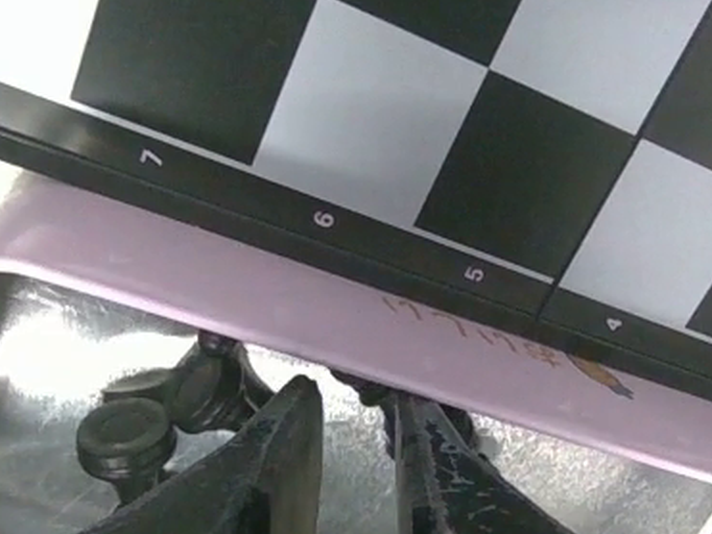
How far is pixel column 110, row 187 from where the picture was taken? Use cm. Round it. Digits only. 15
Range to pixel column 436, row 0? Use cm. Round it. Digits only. 14
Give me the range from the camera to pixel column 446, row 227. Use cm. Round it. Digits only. 16
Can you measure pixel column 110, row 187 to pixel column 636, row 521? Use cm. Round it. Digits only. 16
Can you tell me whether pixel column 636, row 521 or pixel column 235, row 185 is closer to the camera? pixel column 235, row 185
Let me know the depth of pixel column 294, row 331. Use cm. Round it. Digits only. 13
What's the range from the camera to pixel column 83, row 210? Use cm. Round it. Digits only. 14
